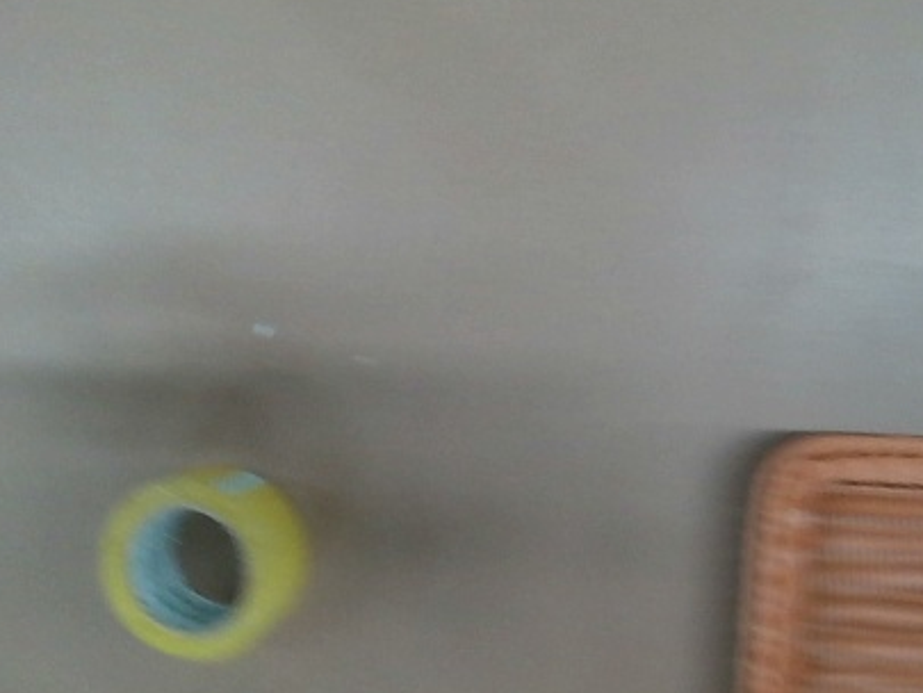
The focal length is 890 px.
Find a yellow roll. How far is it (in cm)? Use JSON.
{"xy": [156, 600], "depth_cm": 50.2}
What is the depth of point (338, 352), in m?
0.528
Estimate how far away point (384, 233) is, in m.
0.515
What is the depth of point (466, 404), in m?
0.528
